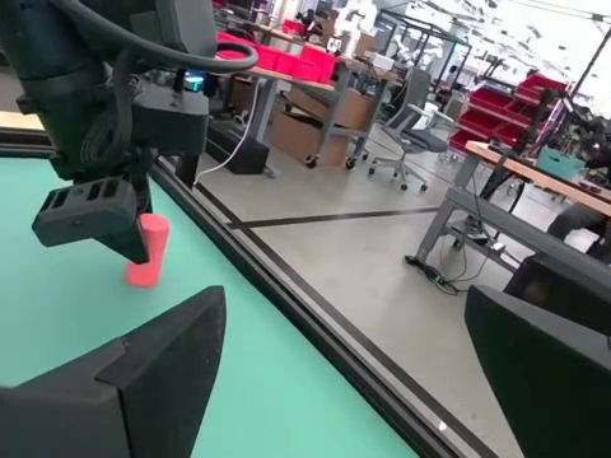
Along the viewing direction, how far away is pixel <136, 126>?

It's about 29 cm away.

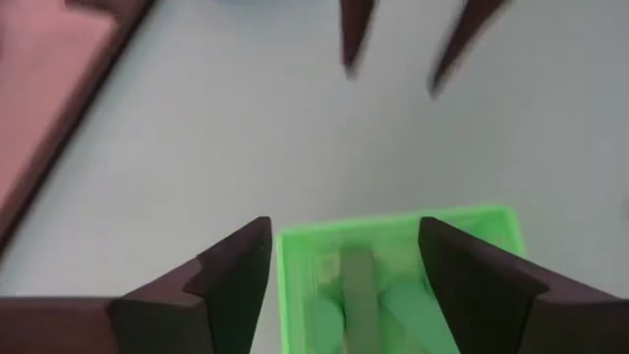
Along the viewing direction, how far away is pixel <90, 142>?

It's about 32 cm away.

